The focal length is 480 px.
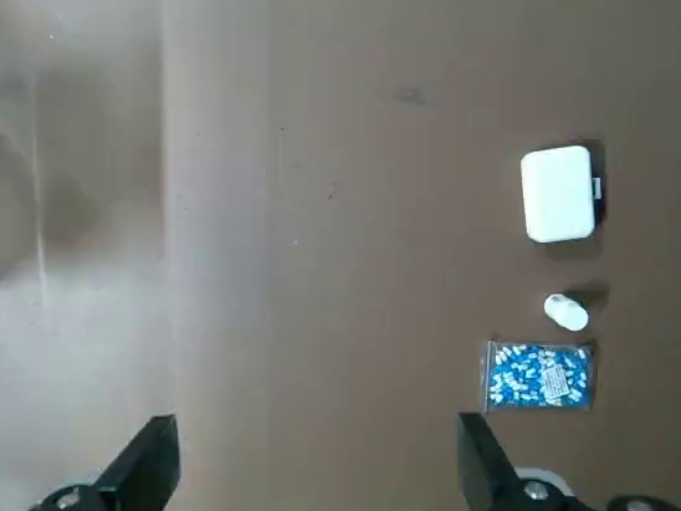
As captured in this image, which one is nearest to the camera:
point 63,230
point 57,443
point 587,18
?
point 587,18

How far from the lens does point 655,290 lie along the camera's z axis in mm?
603

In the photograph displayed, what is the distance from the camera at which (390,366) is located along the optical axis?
2.075 ft

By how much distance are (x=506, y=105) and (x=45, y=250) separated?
0.610 m

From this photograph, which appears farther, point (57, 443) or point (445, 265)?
point (57, 443)

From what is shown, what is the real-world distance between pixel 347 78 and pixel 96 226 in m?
0.368

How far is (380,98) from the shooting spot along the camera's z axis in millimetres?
577

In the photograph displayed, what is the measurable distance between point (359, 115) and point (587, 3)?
29.6cm

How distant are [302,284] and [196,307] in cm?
14.2

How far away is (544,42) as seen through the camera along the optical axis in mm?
560

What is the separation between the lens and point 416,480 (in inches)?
25.86

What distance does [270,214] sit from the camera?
60.5 centimetres

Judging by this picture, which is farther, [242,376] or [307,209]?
[242,376]

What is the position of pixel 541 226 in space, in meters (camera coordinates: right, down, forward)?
(0.239, -0.034, 0.568)

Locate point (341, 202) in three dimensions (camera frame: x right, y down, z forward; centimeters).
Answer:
(0.1, -6.7, 60.0)

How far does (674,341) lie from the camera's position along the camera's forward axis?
61.3cm

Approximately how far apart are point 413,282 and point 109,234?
1.288 ft

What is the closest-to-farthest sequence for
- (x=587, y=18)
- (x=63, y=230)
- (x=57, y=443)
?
1. (x=587, y=18)
2. (x=63, y=230)
3. (x=57, y=443)

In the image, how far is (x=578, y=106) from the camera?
1.871ft

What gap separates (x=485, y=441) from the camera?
11.9 centimetres

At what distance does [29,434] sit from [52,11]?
55.5cm

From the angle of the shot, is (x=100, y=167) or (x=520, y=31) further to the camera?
(x=100, y=167)

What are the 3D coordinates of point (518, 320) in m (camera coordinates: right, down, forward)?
(0.230, 0.083, 0.616)
